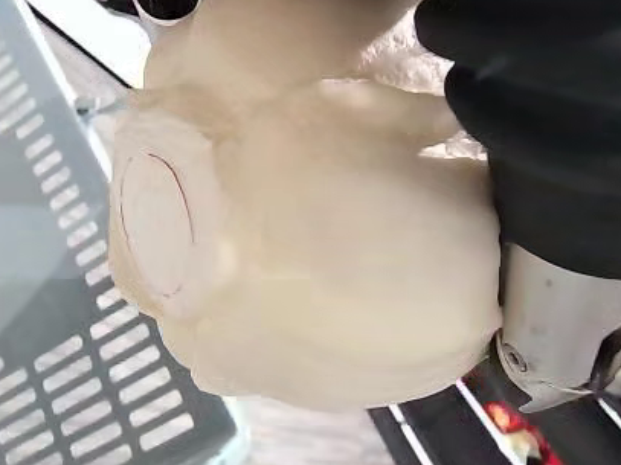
Which is closer to where the photo was taken from, point (531, 206) or point (147, 202)? Point (531, 206) is closer.
Tell me the distance from the camera to point (148, 262). In centimetres, please. 9.4 centimetres, roughly.
Point (124, 459) — depth? In centimetres, please. I'd estimate 25.9 centimetres.
Could you tell me how far apart point (466, 354) and point (147, 202) really are? In centimetres, please. Estimated: 6.6 centimetres.
Say which is nearer to the lens: point (22, 110) or point (423, 339). Point (423, 339) is closer to the camera.
